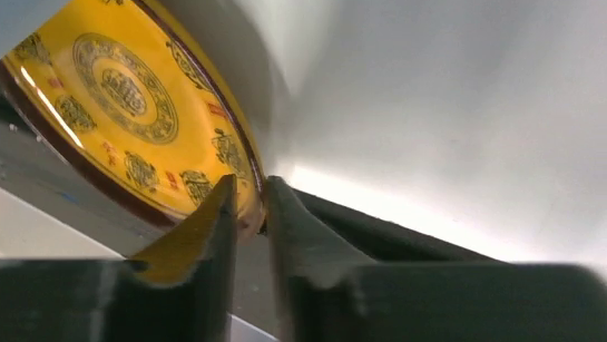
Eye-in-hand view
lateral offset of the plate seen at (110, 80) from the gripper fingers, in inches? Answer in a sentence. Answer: In the left-right direction, the plate seen at (110, 80) is displaced from the claw by 2.5 in to the left.
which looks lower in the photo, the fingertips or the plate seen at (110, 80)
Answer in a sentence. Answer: The fingertips are lower in the photo.
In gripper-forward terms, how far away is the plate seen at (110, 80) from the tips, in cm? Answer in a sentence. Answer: The approach depth from the fingertips to the plate seen at (110, 80) is about 5.6 cm.
